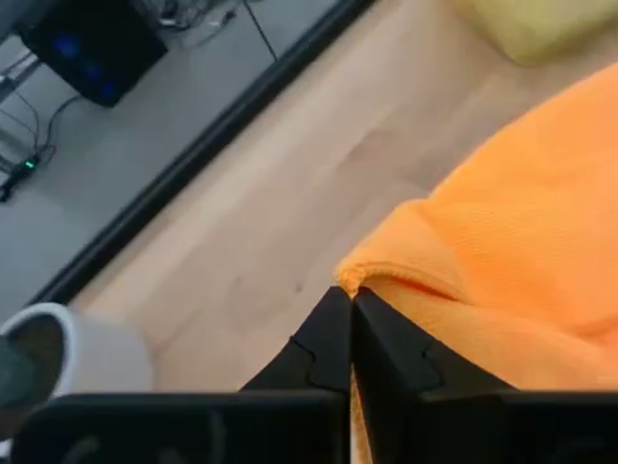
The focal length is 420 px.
Q: Estimate how far the spot at pixel <314, 148> lies from the spot at pixel <46, 130> in the physical scene. I need it in m. Digits only.
A: 2.697
Q: Which of the spot at pixel <57, 147> and the spot at pixel <442, 130> is at the greater distance from the camera?
A: spot at pixel <57, 147>
Q: In terms of distance from the camera, does the spot at pixel <204, 80> exceed the spot at pixel <603, 56>?
A: Yes.
Q: The spot at pixel <46, 130> closer than the spot at pixel <314, 148>?
A: No.
Q: More than 0.79 m between the camera and the spot at pixel <267, 221>?
A: No.
